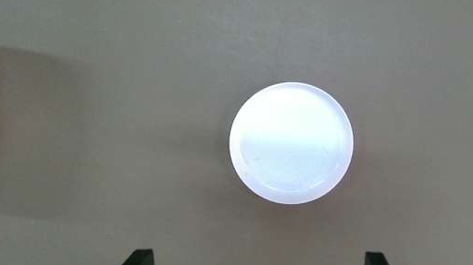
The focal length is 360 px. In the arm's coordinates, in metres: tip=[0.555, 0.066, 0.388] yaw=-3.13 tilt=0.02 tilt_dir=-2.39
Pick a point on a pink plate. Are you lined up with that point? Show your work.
Pink plate: pixel (292, 142)
Where the gripper would land: (274, 143)
Gap right in the image ≈ 0.028 m
Gap up in the image ≈ 0.001 m
Image right, in the arm's axes = (cos(yaw), sin(yaw)) = (cos(-3.13), sin(-3.13)) = (-1.000, -0.012)
Image up, in the arm's axes = (-sin(yaw), cos(yaw)) = (0.012, -1.000)
Move = gap right × image right + gap up × image up = 0.028 × (-1.000, -0.012) + 0.001 × (0.012, -1.000) = (-0.028, -0.001) m
Target = tip + move = (0.555, 0.066) + (-0.028, -0.001) = (0.527, 0.065) m
Length of the move = √((-0.028)² + (-0.001)²) = 0.028 m
Lined up (within 0.02 m)? 0.028 ≥ 0.02, so no
